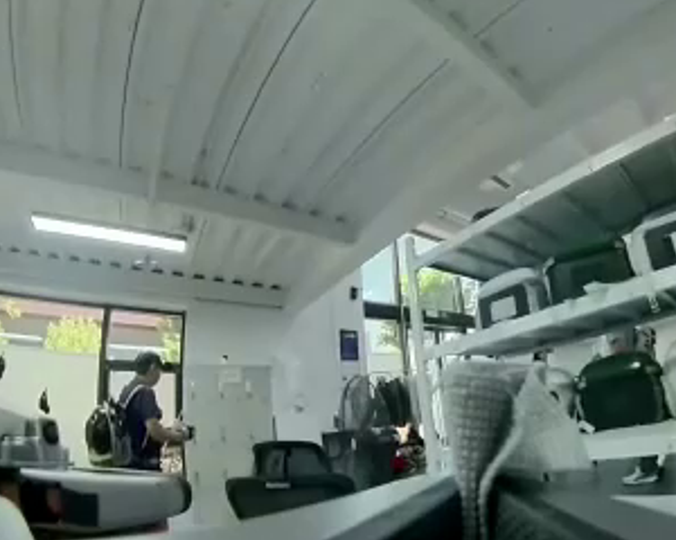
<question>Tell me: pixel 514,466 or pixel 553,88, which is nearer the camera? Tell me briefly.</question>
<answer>Looks like pixel 514,466.</answer>
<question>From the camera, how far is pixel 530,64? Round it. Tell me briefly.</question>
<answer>It's roughly 159 cm from the lens.</answer>
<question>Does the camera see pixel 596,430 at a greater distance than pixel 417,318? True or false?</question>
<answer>False</answer>
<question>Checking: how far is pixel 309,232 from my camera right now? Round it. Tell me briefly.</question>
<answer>Estimated at 313 cm.</answer>
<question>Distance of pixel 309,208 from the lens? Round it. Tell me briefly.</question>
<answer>Maybe 312 cm.</answer>
